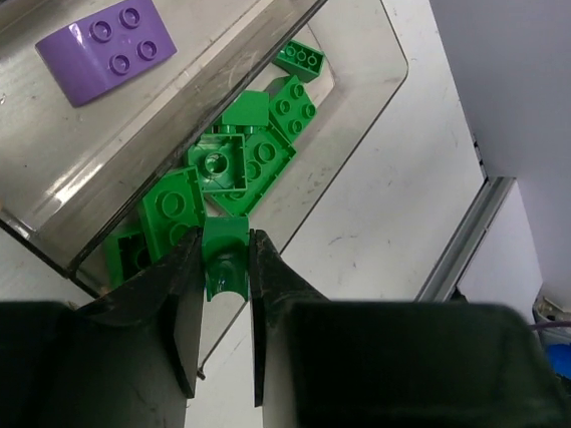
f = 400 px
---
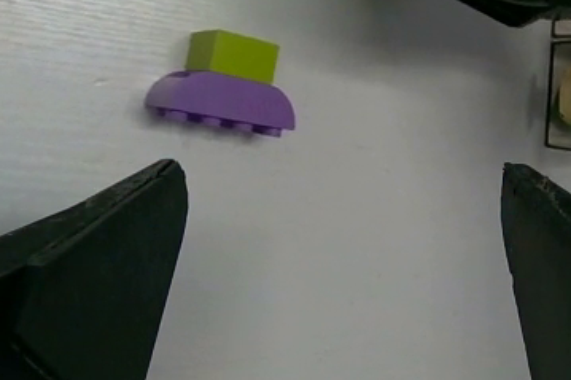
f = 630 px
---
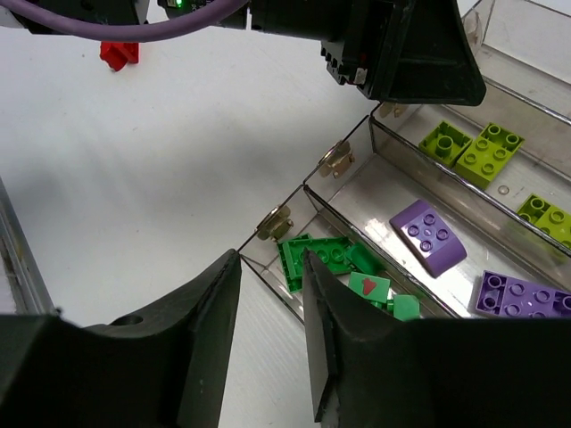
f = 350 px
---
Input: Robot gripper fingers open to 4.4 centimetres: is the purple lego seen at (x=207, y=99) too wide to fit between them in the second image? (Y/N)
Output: N
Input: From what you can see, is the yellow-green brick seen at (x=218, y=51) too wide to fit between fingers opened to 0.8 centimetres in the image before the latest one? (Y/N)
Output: Y
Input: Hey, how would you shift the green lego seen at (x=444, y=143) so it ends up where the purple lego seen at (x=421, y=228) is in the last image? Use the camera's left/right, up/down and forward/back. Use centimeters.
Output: 2.8 left, 7.5 down, 1.8 back
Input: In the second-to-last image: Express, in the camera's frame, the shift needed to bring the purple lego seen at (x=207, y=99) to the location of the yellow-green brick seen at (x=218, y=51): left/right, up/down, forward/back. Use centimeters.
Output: 0.4 right, 2.1 up, 0.2 forward
